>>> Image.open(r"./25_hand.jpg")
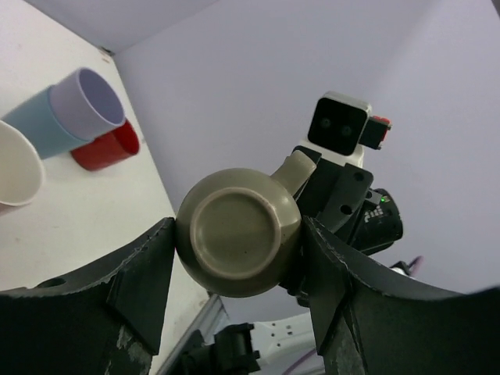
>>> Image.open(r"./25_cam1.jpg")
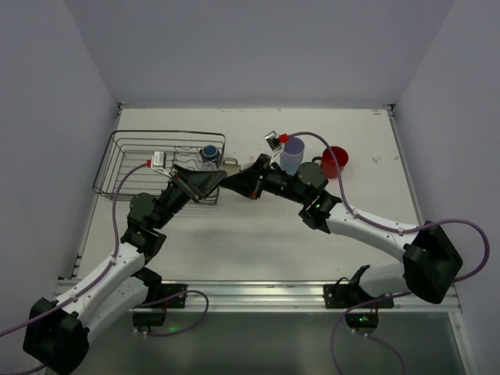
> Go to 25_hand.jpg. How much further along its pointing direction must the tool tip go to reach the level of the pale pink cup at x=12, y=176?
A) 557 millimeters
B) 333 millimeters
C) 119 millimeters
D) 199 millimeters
C
